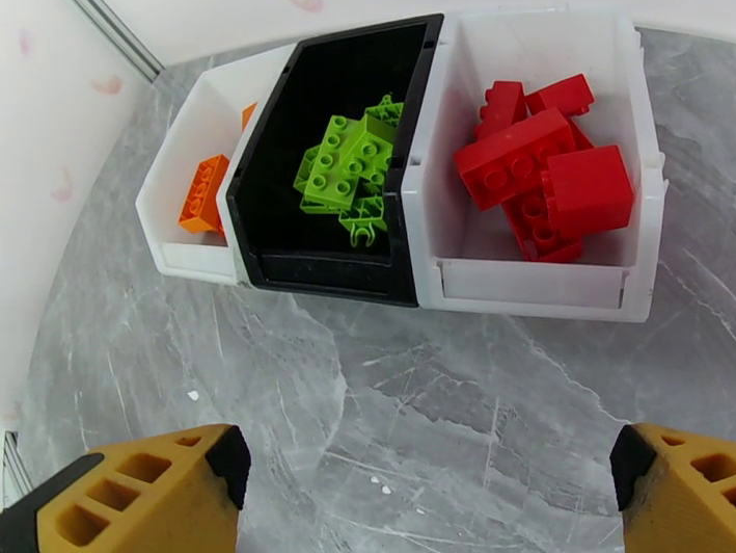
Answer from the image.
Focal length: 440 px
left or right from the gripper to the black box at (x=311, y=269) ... Left.
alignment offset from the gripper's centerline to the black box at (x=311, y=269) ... 3 inches left / 2 inches down.
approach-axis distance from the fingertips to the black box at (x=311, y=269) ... 6 inches.
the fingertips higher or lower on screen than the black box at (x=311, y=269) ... Lower.
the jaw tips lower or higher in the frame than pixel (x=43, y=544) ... Higher.
